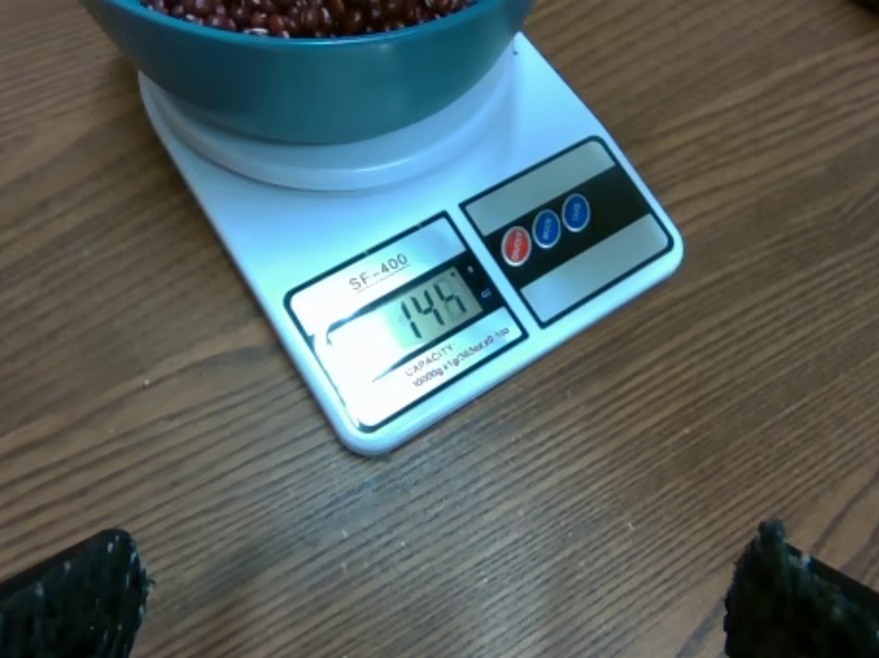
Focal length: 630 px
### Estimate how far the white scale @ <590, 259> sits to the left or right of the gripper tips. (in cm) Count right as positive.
+5.3

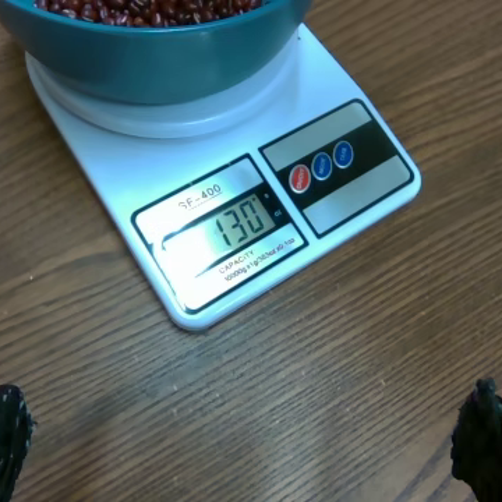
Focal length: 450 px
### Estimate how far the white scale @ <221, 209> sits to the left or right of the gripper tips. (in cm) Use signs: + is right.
-1.4

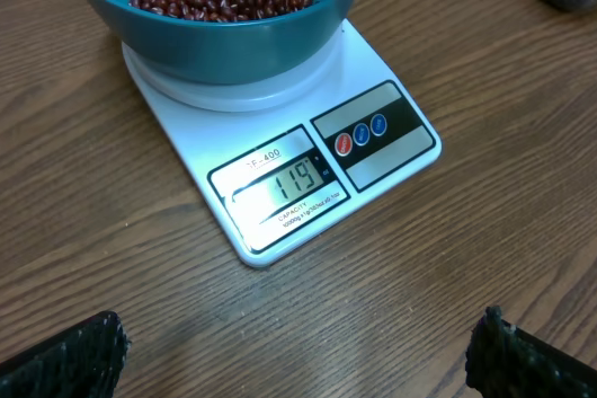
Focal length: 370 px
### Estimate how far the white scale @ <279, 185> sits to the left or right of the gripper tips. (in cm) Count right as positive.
-1.4

